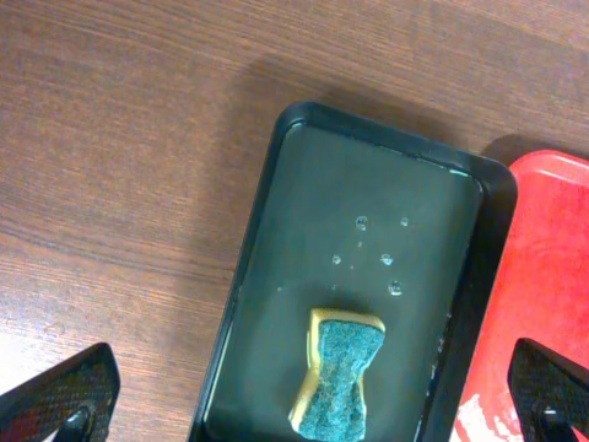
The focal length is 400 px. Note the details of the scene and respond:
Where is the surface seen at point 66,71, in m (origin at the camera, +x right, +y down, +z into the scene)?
(-0.167, -0.110, 0.302)

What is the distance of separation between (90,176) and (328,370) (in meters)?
0.23

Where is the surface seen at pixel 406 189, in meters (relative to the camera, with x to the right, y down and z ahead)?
(0.092, -0.025, 0.320)

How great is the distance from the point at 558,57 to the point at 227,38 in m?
0.28

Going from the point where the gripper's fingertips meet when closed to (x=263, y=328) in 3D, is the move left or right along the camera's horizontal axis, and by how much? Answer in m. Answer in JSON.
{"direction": "left", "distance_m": 0.029}

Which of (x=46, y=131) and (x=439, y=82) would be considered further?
(x=439, y=82)

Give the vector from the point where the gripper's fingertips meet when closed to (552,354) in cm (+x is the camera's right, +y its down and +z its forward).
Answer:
(4.9, -0.6, -1.6)

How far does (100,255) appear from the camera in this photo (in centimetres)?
30.6

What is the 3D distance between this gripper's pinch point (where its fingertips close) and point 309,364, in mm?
226

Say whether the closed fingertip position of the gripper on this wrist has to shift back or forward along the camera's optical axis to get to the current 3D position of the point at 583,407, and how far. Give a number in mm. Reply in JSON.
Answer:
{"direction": "back", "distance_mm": 28}

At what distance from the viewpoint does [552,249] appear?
0.33 m

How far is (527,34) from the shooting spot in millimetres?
331

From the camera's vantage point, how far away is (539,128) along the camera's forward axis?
13.13 inches

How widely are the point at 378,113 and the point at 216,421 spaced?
0.906ft

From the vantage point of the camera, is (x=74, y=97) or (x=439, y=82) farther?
(x=439, y=82)

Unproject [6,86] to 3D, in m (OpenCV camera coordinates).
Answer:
(-0.208, -0.097, 0.298)

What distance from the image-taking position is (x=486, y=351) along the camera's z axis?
33.0 cm

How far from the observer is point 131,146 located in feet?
1.00

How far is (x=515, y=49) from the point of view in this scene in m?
0.33

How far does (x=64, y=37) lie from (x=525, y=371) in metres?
0.35

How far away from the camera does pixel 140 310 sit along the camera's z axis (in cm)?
30.9

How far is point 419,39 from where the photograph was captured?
32.3 cm

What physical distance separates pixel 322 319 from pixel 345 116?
14.9 centimetres

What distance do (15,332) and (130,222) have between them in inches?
4.51
